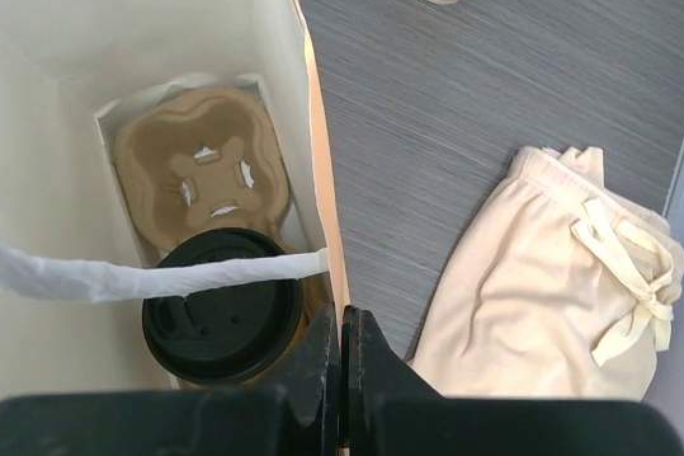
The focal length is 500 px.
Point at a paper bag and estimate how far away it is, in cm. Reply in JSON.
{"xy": [60, 36], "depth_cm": 22.4}
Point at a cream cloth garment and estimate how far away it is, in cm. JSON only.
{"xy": [556, 292], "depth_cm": 40.7}
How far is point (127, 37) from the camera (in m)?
0.246
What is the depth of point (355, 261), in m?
0.400
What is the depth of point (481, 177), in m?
0.430
